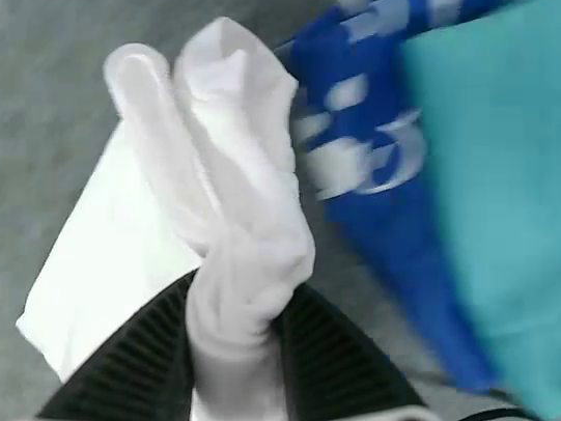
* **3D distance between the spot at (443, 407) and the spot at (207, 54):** 7.1 inches
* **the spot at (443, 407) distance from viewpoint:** 8.3 inches
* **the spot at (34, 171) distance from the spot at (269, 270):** 6.0 inches
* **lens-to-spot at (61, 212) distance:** 8.5 inches
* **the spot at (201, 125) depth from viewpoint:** 4.9 inches
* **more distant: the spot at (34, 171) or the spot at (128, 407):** the spot at (34, 171)
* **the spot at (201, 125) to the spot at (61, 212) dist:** 4.9 inches
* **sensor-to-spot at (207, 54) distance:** 5.0 inches
